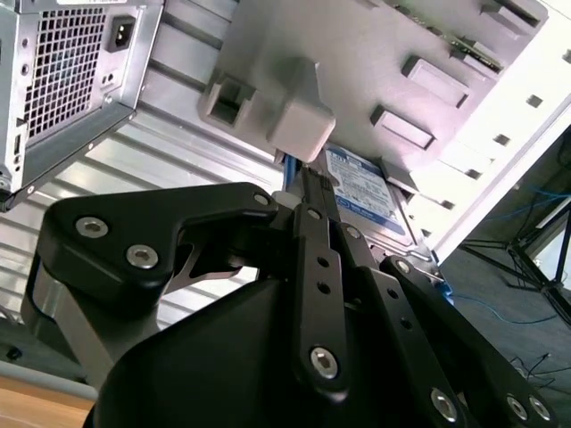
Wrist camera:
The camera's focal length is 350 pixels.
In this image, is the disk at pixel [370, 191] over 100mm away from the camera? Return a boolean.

true

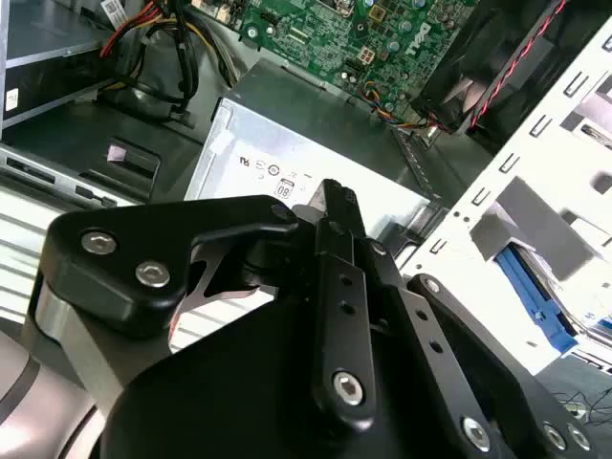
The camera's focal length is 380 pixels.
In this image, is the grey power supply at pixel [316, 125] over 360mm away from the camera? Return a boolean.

false

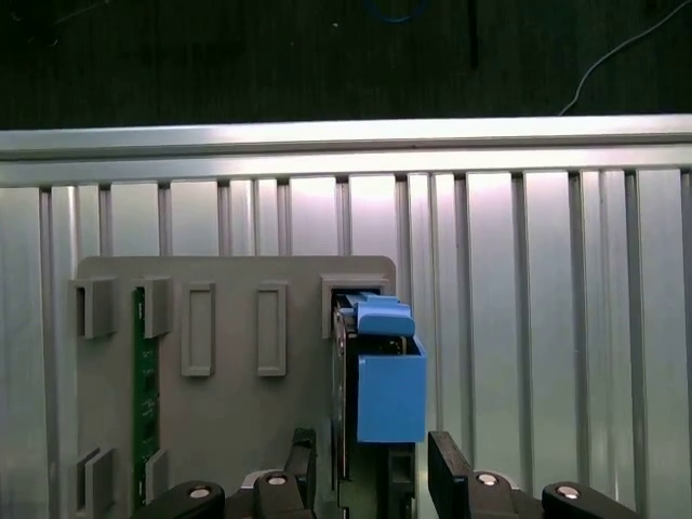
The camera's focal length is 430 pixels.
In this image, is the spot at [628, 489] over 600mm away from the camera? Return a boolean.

false

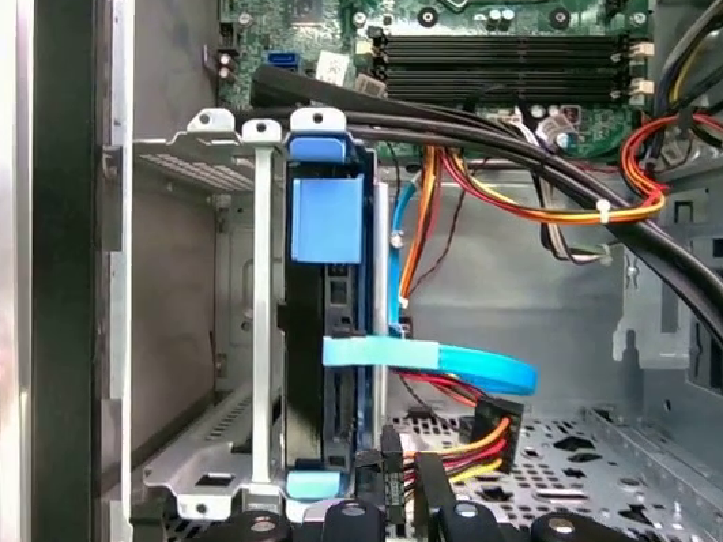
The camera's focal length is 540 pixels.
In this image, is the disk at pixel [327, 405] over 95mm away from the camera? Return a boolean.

true

